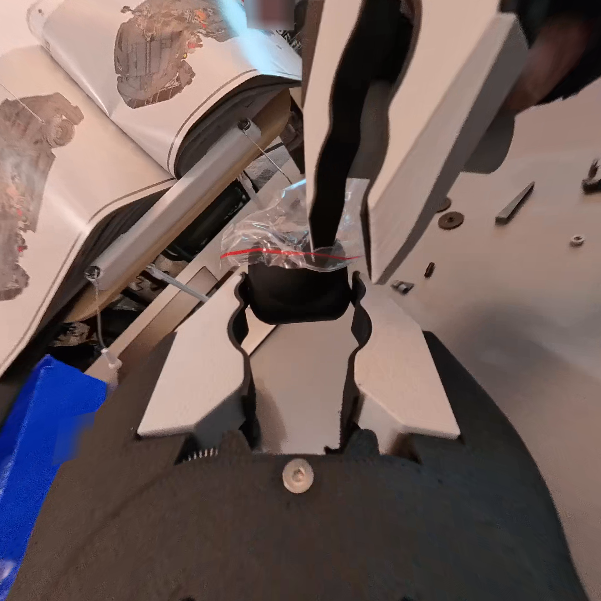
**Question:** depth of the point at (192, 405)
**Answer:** That's 66 mm.

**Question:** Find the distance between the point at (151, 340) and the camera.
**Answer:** The depth is 474 mm.

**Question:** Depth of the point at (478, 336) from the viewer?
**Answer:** That's 203 mm.

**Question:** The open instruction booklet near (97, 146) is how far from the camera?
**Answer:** Approximately 217 mm.

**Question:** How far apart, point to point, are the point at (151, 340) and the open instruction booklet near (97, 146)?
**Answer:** I'd say 347 mm.

